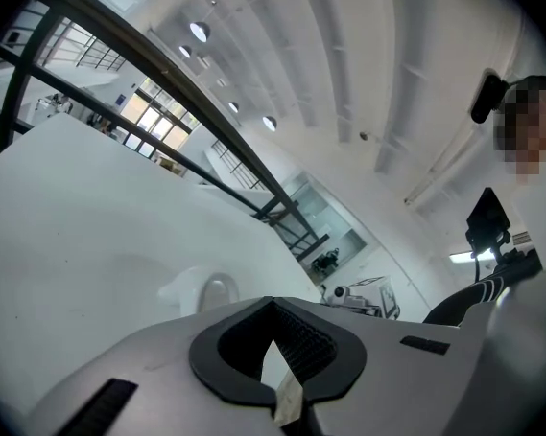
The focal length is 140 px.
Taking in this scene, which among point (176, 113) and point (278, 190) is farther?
point (176, 113)

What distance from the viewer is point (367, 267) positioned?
344.2 cm

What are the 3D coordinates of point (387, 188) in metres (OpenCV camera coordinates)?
(3.457, -0.939, 3.744)

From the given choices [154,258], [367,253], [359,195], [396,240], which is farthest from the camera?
[367,253]

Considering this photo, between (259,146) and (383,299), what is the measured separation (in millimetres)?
6968

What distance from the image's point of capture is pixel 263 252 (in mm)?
670

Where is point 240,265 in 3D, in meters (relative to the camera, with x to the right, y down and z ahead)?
(-0.098, 0.144, 0.416)

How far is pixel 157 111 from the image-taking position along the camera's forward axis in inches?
187.76

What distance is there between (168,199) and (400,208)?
5.046 m

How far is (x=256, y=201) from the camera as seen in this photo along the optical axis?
3.664 meters

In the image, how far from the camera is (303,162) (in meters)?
5.066

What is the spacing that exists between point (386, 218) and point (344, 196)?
1.393 metres

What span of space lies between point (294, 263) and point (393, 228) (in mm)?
4067

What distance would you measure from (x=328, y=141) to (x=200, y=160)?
6.370m

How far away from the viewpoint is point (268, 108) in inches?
228.04

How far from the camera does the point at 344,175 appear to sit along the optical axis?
4.374 m

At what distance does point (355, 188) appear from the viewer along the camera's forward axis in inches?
163.22

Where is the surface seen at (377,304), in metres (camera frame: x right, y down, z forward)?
(0.152, 0.122, 0.163)

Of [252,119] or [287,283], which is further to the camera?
[252,119]

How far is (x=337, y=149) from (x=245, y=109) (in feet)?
16.144

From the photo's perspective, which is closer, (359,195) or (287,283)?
(287,283)

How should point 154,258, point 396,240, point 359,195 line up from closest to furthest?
point 154,258 < point 396,240 < point 359,195

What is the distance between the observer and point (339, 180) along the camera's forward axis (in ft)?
14.502
